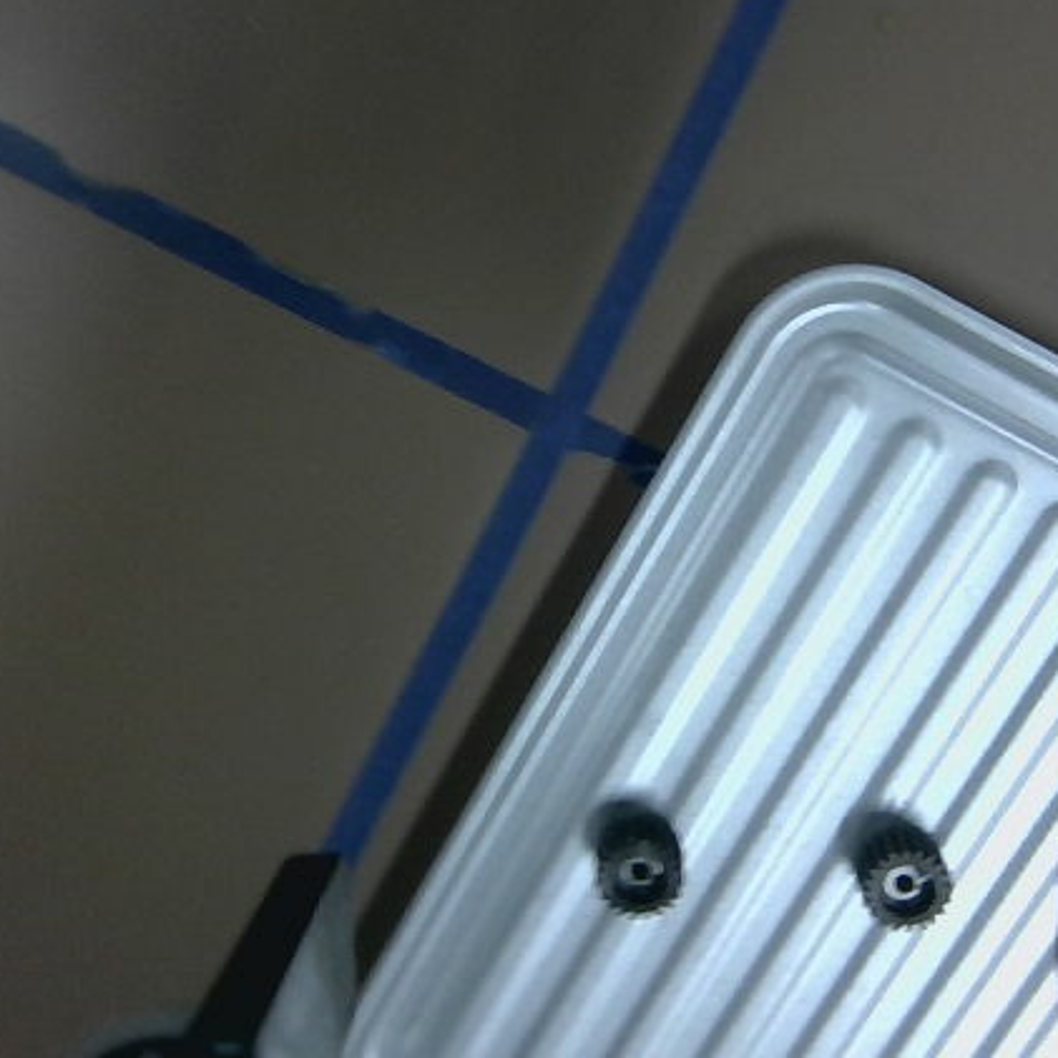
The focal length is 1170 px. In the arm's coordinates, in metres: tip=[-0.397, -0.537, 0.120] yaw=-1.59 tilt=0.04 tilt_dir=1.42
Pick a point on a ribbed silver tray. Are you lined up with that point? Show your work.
Ribbed silver tray: at (1056, 579)
Spot straight below the gripper: (681, 639)
Error right in the image ≈ 0.089 m
Error up in the image ≈ 0.014 m
Image right, in the arm's axes = (cos(yaw), sin(yaw)) = (cos(-1.59), sin(-1.59)) = (-0.019, -1.000)
Image up, in the arm's axes = (-sin(yaw), cos(yaw)) = (1.000, -0.019)
Move = error right * image right + error up * image up = 0.089 * (-0.019, -1.000) + 0.014 * (1.000, -0.019) = (0.012, -0.089) m
Target = tip + move = (-0.397, -0.537) + (0.012, -0.089) = (-0.385, -0.626) m
Length of the move = sqrt(0.012^2 + (-0.089)^2) = 0.090 m
Lined up (within 0.02 m)? 0.090 >= 0.02, so no
